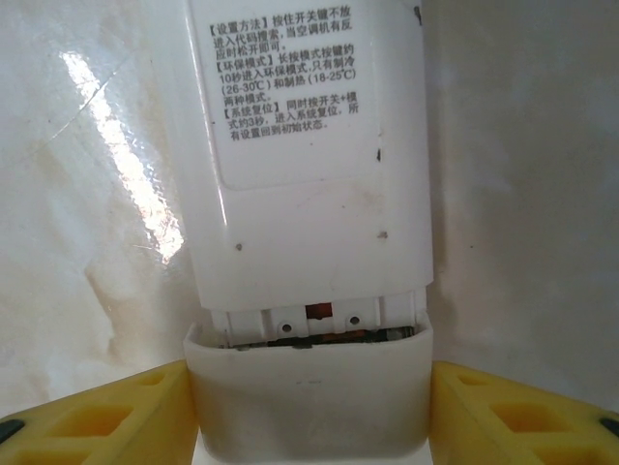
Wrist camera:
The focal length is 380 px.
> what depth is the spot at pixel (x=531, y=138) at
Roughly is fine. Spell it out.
Nine centimetres
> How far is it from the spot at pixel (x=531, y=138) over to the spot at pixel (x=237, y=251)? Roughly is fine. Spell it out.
Seven centimetres
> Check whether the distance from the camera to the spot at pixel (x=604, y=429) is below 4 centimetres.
No
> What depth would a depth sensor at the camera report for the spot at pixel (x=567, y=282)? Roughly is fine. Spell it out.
Ten centimetres
